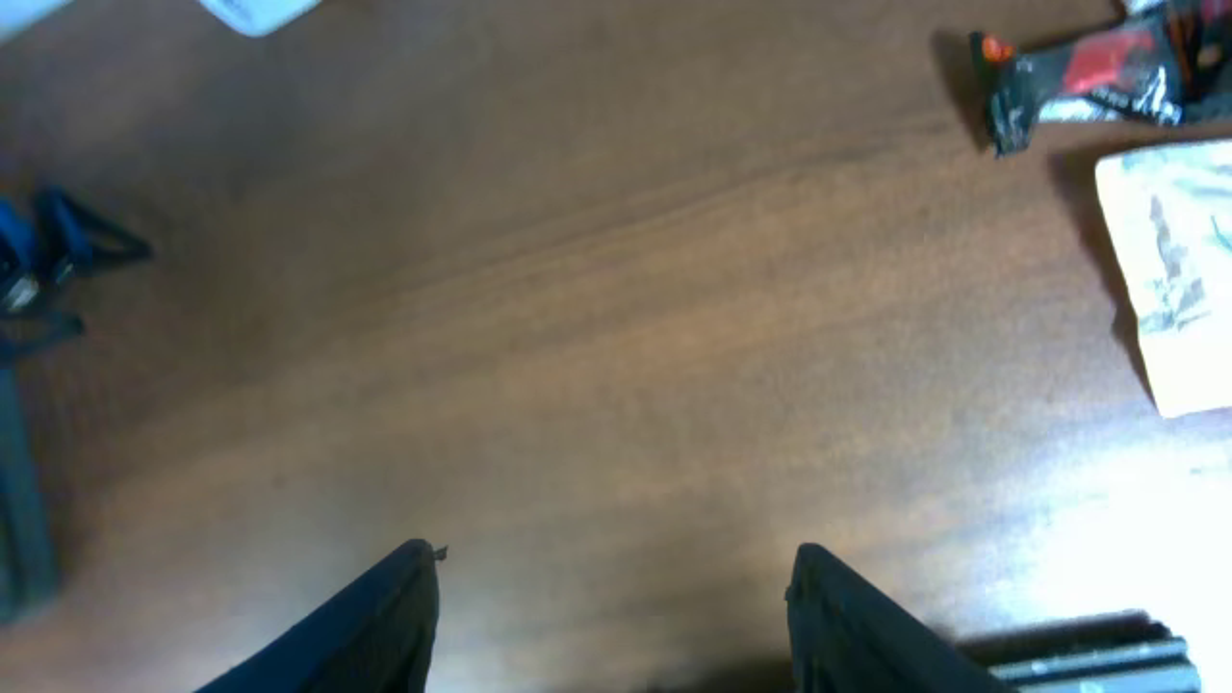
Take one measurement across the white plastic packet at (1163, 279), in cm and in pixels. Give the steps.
Physical size ≈ 15.3 cm
Endpoints: (1163, 147), (1163, 414)
Apparent size = 414 - 147 = 267 px
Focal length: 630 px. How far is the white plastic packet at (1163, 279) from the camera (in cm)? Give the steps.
Depth = focal length * physical size / apparent size = 630 * 15.3 / 267 = 36.1 cm
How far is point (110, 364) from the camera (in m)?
0.583
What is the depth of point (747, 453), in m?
0.422
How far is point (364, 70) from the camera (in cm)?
51.9
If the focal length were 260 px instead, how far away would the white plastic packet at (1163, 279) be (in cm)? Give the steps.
Depth = focal length * physical size / apparent size = 260 * 15.3 / 267 = 14.9 cm
